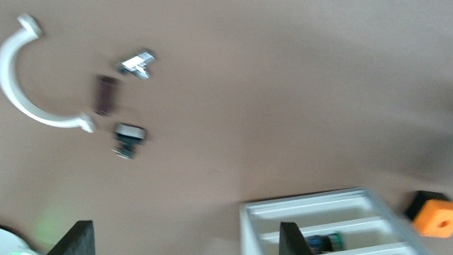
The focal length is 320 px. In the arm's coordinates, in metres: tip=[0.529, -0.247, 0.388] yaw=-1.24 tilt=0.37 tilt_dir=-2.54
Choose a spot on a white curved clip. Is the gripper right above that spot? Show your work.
White curved clip: at (30, 31)
Where the gripper would land: (174, 55)
Gap right in the image ~ -0.207 m
Gap up in the image ~ 0.050 m
Image right, in the arm's axes = (cos(yaw), sin(yaw)) = (cos(-1.24), sin(-1.24)) = (0.325, -0.946)
Image up, in the arm's axes = (-sin(yaw), cos(yaw)) = (0.946, 0.325)
Move = gap right * image right + gap up * image up = -0.207 * (0.325, -0.946) + 0.050 * (0.946, 0.325) = (-0.020, 0.212) m
Goal = tip + move = (0.529, -0.247) + (-0.020, 0.212) = (0.509, -0.035) m
Length of the move = sqrt((-0.020)**2 + 0.212**2) = 0.213 m
Lined up (within 0.02 m)? 0.213 >= 0.02, so no
